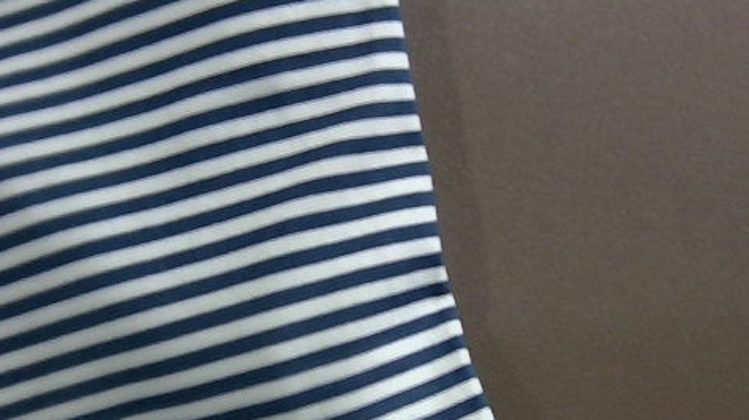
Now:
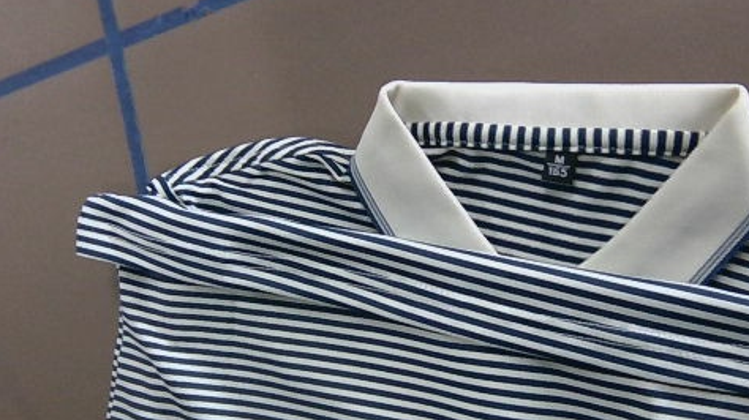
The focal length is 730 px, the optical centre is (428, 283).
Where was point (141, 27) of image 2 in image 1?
out of view
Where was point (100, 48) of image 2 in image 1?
out of view
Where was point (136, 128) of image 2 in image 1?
out of view
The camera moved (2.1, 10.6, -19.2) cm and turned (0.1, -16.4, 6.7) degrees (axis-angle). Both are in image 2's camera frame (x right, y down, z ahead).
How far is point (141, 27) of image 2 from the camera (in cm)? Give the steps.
In image 1: out of view, so can't triangulate
Depth ~ 39.3 cm
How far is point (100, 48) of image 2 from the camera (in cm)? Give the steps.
In image 1: out of view, so can't triangulate
Depth ~ 40.1 cm
